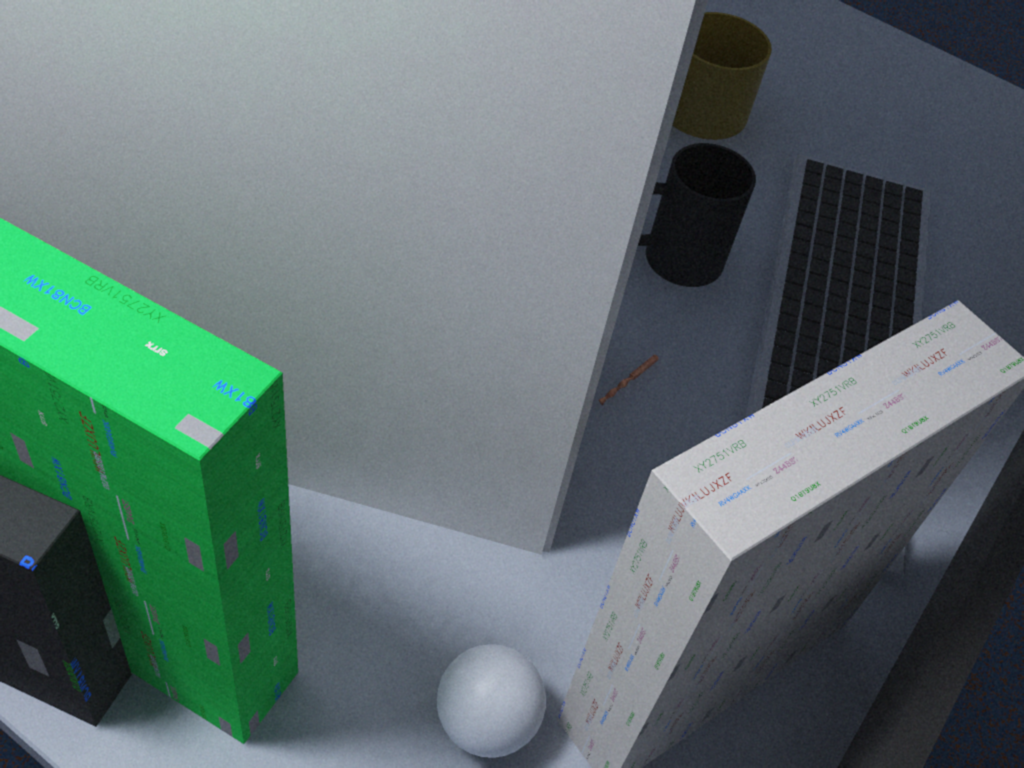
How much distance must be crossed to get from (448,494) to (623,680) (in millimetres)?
204

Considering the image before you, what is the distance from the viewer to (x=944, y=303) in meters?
1.026

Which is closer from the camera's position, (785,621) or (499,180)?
(499,180)

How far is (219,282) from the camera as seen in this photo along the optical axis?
680 millimetres

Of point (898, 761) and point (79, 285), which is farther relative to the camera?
point (898, 761)

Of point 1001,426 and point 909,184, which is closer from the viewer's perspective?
point 1001,426

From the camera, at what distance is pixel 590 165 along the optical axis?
0.549 metres

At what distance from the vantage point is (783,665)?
30.57 inches

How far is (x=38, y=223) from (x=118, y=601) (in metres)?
0.224

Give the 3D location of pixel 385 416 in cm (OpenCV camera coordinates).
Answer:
(-8.0, 2.1, 74.0)

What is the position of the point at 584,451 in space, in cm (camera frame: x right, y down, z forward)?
(5.5, 5.1, 88.0)

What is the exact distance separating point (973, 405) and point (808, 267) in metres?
0.458

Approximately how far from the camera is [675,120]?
1128 mm

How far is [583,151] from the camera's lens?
544 millimetres

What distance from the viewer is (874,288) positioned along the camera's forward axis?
39.53 inches

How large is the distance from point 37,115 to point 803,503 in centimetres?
43.6

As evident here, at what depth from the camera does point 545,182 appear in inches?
22.18
